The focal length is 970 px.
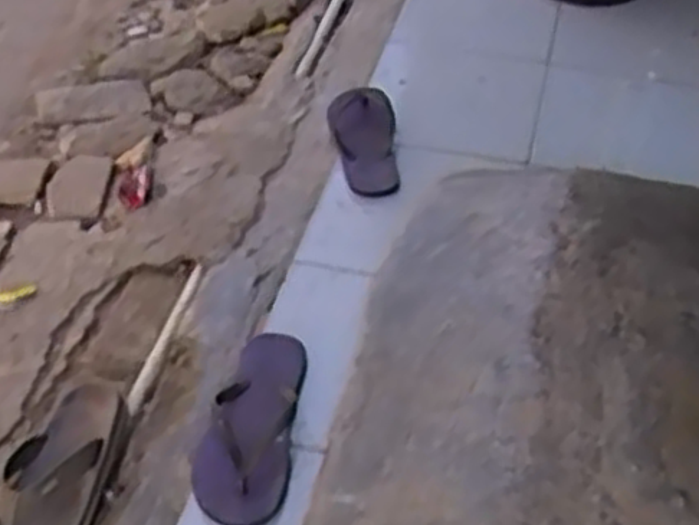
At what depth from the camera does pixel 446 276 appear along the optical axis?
1266 millimetres

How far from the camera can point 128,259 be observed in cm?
140.5

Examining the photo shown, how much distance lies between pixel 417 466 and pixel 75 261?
25.35 inches

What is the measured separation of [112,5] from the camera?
196.5 centimetres

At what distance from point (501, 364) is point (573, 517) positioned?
0.213 meters

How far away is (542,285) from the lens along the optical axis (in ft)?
3.954

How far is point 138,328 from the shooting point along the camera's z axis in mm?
1322

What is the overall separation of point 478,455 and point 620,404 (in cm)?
16.8

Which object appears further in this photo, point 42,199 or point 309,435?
point 42,199

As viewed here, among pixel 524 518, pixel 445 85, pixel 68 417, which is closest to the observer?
pixel 524 518

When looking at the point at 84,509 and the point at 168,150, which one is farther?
the point at 168,150

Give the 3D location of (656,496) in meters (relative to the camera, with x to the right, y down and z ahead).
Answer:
(0.315, 0.240, 0.975)

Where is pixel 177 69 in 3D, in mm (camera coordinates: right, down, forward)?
(-312, -351, 1778)

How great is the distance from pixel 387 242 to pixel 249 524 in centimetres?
45.6

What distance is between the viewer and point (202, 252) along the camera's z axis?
1.393 meters

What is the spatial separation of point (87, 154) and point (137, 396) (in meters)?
0.533

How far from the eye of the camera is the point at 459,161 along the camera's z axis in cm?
145.8

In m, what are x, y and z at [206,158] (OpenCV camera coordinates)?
(-0.226, -0.165, 1.549)

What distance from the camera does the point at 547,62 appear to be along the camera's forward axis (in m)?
1.655

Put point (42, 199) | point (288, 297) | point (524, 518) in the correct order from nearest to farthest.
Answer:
point (524, 518)
point (288, 297)
point (42, 199)

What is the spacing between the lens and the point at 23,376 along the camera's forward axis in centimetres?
128.5

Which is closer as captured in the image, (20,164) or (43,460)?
(43,460)

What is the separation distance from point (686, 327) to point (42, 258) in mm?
914
